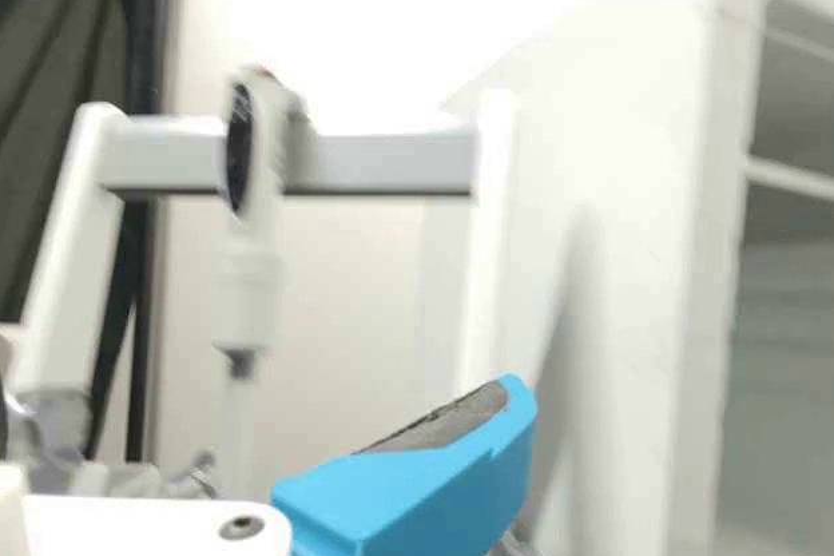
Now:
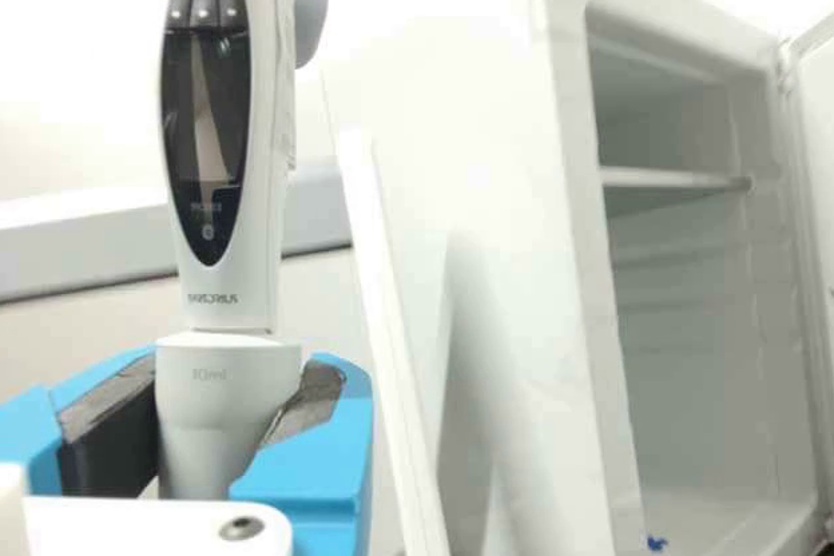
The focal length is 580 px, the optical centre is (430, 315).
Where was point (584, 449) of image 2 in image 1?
[658, 436]
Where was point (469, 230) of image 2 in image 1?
[595, 203]
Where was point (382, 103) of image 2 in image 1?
[544, 76]
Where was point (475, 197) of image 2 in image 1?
[607, 170]
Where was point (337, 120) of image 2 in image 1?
[502, 92]
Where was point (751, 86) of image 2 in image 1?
out of view
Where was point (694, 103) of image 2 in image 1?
out of view
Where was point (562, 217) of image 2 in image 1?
[685, 196]
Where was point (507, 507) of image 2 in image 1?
[573, 482]
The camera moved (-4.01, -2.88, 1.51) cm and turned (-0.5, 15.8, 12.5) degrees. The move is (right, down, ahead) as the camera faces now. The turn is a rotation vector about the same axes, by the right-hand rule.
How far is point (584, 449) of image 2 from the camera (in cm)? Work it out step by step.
Same point in image 1: (658, 436)
Lens distortion: small
Corrected for the turn = (658, 436) rotated by (0.5, -15.8, -12.5) degrees = (507, 391)
Parallax in x = 507 - 584 = -77 px
Pixels from centre = 507 - 430 = 77 px
Depth = (focal length * move right - pixels from centre * move ahead) / parallax = (580 * (-4.01) - 77 * 1.51) / (-77) = (-2325.8 - 116.27) / (-77) = -2442.07 / (-77) = 31.7 cm
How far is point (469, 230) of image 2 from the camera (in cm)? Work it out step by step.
Same point in image 1: (595, 203)
Lens distortion: small
Corrected for the turn = (595, 203) rotated by (0.5, -15.8, -12.5) degrees = (405, 187)
Parallax in x = 405 - 469 = -64 px
Pixels from centre = 405 - 430 = -25 px
Depth = (focal length * move right - pixels from centre * move ahead) / parallax = (580 * (-4.01) - (-25) * 1.51) / (-64) = (-2325.8 - (-37.75)) / (-64) = -2288.05 / (-64) = 35.8 cm
